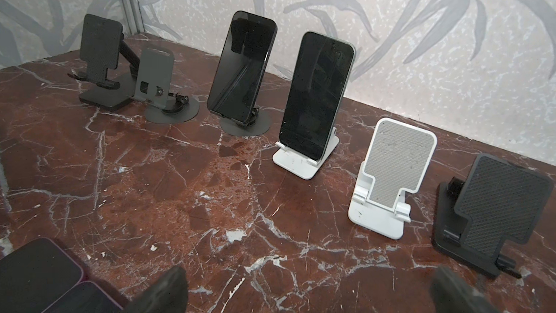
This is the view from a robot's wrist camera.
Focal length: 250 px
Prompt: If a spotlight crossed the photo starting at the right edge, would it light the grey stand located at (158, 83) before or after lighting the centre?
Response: after

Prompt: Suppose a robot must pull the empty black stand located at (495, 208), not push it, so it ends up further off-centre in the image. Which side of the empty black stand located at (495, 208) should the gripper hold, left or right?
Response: right

